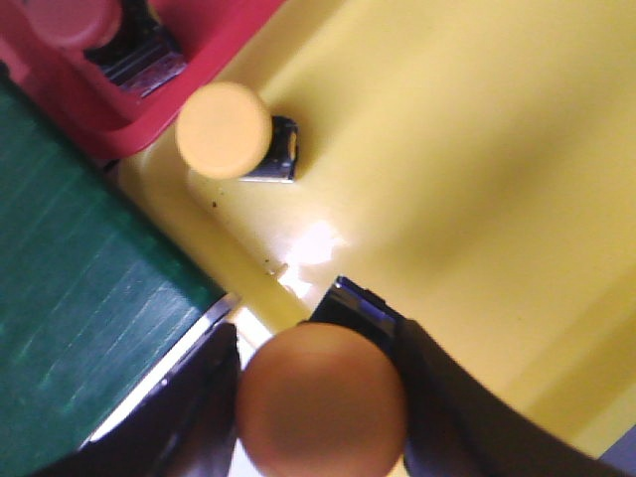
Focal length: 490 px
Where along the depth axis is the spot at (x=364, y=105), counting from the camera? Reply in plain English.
It's roughly 262 millimeters from the lens.

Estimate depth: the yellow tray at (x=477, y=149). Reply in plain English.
The yellow tray at (x=477, y=149) sits about 254 millimeters away.

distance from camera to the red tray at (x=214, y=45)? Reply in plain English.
The depth is 240 millimeters.

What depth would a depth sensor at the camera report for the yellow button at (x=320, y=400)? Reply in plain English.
93 millimeters, roughly.

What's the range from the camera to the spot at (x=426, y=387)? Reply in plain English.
I'd say 88 millimeters.

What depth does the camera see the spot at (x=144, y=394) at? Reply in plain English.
Estimated at 202 millimeters.

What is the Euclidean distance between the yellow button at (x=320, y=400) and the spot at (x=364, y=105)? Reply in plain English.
Best guess: 196 millimeters.

